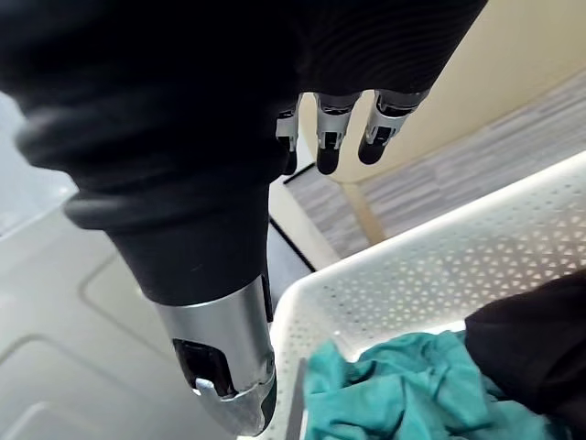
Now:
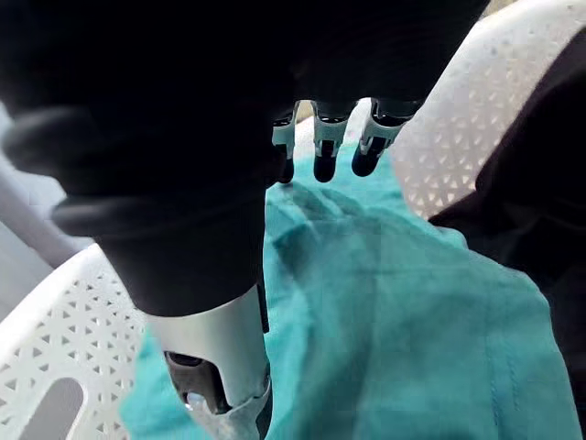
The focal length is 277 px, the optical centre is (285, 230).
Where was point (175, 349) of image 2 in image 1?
on the gripper
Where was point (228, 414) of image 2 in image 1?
on the gripper
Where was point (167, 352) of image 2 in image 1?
on the gripper
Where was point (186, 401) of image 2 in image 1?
on the gripper
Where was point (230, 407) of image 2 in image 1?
on the gripper
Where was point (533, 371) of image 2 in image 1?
out of view
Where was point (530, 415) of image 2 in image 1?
out of view
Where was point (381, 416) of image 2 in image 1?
out of view
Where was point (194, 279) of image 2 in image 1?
on the gripper
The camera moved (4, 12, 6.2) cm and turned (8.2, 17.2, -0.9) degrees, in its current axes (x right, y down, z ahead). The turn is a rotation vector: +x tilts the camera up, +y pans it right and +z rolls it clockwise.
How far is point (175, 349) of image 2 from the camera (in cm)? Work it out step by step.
Match in image 1: it moves with the camera, so can't triangulate
Depth ≈ 6.2 cm
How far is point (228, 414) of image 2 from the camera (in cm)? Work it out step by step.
Match in image 1: it moves with the camera, so can't triangulate
Depth ≈ 7.2 cm
